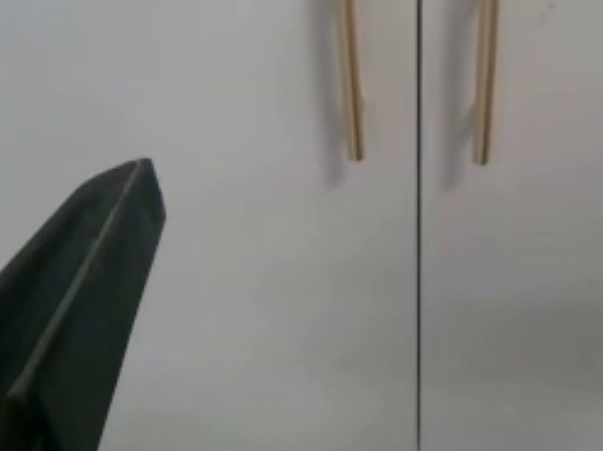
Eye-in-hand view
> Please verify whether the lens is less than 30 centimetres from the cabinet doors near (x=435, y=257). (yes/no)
no
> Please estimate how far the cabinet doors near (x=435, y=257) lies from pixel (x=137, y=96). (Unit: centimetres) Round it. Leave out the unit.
25
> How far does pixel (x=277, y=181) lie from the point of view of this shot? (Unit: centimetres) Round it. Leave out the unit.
57
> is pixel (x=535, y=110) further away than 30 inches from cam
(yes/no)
no
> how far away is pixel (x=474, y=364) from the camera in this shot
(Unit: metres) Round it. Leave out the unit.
0.69
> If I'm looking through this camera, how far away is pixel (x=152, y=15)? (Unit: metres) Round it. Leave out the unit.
0.48
